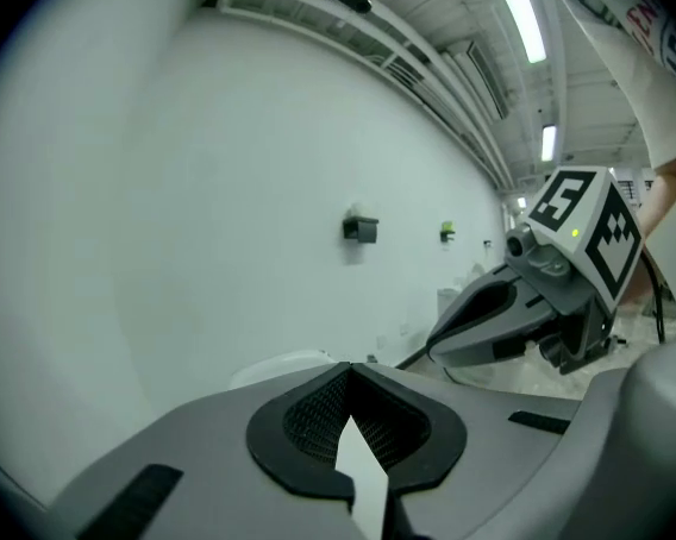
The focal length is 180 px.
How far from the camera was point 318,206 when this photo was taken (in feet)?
2.909

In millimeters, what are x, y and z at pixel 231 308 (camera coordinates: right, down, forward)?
(-437, 156, 672)

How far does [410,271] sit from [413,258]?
0.375ft

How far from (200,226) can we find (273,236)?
0.301m

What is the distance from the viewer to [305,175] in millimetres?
841

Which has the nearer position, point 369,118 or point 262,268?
point 262,268

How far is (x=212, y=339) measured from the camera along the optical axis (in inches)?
24.51

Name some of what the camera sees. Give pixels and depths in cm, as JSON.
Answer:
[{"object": "toilet", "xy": [281, 365], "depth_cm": 48.0}]

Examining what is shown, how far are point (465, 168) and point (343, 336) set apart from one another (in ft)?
9.730

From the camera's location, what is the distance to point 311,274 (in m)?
0.869

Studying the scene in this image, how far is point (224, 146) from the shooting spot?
627mm

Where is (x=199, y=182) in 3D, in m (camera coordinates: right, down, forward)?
(-0.559, -0.354, 0.589)

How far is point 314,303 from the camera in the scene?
87.9cm

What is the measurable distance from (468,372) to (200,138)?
202.3cm

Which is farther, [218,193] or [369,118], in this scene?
[369,118]

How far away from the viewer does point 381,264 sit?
1130 millimetres

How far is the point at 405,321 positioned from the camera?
50.47 inches
